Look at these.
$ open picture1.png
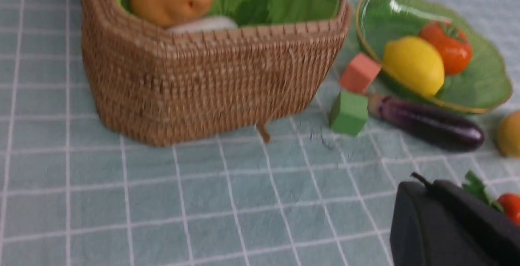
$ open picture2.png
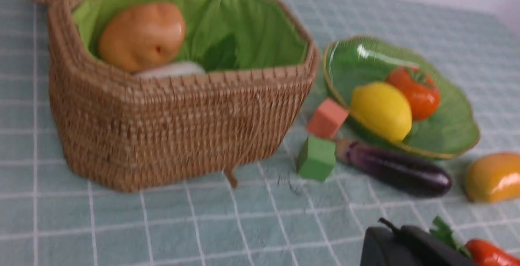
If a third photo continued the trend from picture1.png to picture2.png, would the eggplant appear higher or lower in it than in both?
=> lower
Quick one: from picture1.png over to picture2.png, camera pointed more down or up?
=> up
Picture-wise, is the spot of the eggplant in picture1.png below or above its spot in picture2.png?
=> above
